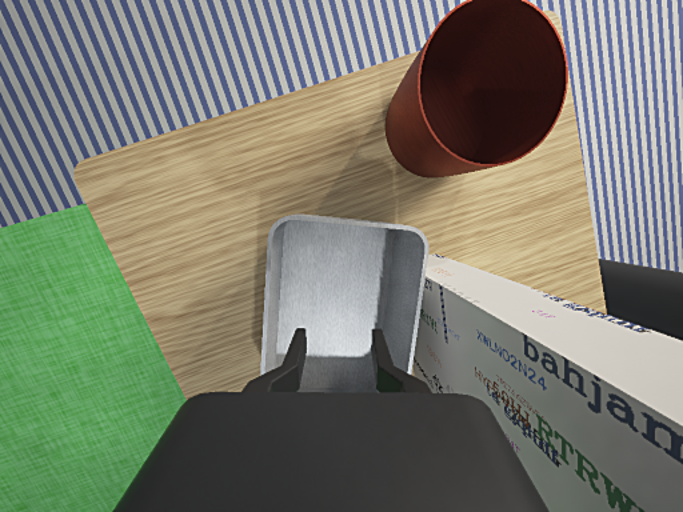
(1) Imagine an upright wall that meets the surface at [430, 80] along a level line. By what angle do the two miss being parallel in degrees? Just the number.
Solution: 90
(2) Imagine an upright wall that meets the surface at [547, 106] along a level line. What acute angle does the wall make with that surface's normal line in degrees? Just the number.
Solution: 90
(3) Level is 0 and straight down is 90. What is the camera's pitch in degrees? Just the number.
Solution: 79
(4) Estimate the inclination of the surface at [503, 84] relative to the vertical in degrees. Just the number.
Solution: 2
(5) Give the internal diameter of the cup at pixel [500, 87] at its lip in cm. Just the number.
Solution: 10
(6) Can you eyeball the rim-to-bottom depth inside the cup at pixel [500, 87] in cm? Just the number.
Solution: 8
